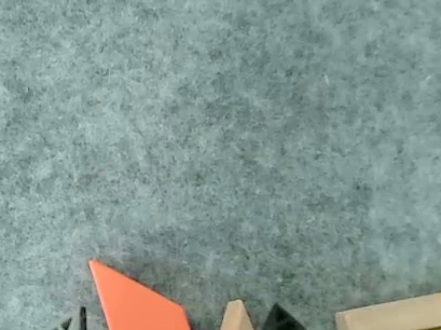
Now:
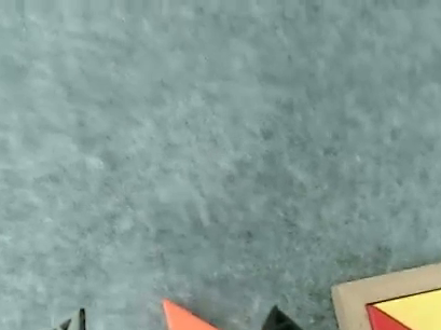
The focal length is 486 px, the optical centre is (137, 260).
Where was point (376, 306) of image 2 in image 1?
moved
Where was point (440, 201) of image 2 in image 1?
[430, 128]
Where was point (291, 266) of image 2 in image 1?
[251, 214]
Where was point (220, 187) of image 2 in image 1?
[160, 120]
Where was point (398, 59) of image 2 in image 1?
out of view
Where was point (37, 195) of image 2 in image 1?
out of view
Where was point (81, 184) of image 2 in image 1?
out of view
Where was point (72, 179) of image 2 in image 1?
out of view
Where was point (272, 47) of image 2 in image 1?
out of view
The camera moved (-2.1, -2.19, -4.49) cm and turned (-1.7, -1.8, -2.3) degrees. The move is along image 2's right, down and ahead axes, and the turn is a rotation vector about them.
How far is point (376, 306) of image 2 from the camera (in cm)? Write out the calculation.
Match in image 1: it moved, so can't triangulate
Depth ≈ 20.4 cm
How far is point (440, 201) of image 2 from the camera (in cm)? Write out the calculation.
Match in image 1: (430, 128)
Lens distortion: small
Without the rotation = (430, 128) rotated by (1.7, 1.8, 2.3) degrees = (459, 122)
Shift in y = 122 − 201 = -79 px
Pixels from centre = 122 − 260 = -138 px
Depth = (focal length × move down − pixels from centre × move ahead) / shift = (486 × (-2.19) − (-138) × (-4.49)) / (-79) = (-1064.34 − 619.62) / (-79) = -1683.96 / (-79) = 21.3 cm
